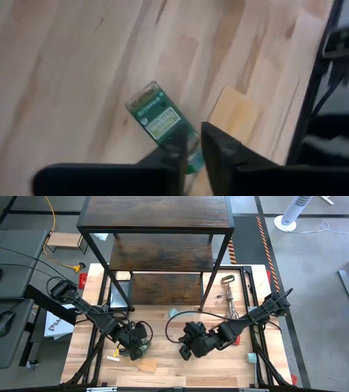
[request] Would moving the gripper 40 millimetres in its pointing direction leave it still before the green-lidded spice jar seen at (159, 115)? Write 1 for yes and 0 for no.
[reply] 1
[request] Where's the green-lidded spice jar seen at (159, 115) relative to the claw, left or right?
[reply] left
